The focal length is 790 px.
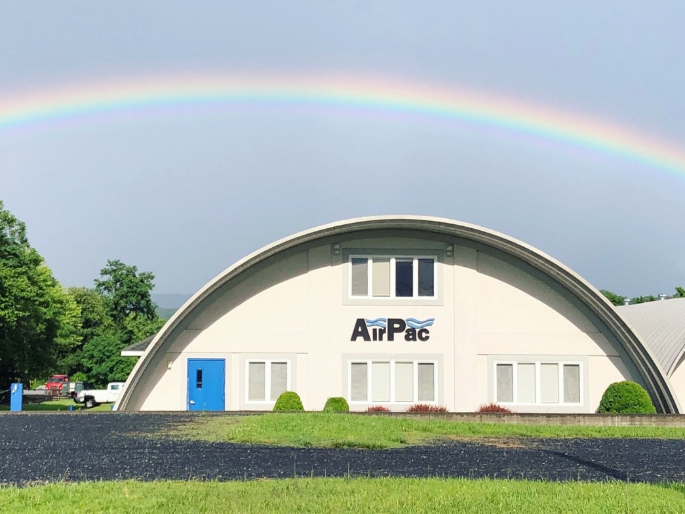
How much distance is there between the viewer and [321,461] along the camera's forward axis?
40.6ft

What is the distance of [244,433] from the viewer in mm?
16437

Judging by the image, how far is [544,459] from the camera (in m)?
13.2

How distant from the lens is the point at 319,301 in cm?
2763

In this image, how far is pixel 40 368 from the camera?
47797 millimetres

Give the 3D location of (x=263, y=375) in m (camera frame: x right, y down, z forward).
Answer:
(-2.73, 4.14, 27.27)

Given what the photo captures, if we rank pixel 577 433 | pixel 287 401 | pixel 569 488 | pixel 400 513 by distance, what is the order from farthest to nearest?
pixel 287 401 → pixel 577 433 → pixel 569 488 → pixel 400 513

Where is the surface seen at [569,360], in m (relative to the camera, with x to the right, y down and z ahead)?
(8.03, 3.66, 27.92)

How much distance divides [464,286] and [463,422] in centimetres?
739

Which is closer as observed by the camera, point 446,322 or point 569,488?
point 569,488

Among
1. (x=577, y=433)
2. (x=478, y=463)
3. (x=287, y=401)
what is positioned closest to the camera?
(x=478, y=463)

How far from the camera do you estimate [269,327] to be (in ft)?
90.1

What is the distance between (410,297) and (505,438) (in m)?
10.6

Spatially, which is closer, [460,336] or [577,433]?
[577,433]

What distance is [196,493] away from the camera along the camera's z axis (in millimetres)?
8545

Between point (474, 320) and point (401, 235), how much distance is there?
3959 millimetres

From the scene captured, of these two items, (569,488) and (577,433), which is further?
(577,433)

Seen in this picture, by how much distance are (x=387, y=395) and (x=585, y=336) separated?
746 centimetres

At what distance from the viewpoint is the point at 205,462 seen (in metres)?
11.9

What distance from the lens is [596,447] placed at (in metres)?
15.9

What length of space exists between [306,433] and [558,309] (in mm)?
14444

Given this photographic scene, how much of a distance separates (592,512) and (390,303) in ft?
65.3

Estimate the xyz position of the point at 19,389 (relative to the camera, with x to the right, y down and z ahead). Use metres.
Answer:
(-12.64, 5.20, 30.65)
